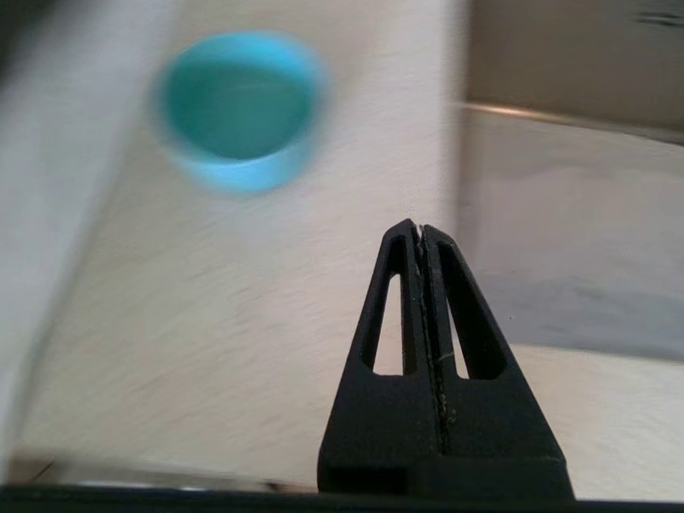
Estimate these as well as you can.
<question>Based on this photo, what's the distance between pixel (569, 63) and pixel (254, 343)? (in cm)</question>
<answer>Estimated: 40.5 cm.</answer>
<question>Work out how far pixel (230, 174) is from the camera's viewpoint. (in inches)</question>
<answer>The camera is 13.6 in from pixel (230, 174).</answer>
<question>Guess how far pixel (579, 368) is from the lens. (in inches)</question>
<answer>Approximately 12.5 in.</answer>
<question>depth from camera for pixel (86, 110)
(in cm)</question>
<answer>It's about 38.5 cm away.</answer>
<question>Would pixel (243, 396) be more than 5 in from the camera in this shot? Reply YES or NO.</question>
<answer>YES</answer>
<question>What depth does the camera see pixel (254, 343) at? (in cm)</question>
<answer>That's 32.5 cm.</answer>
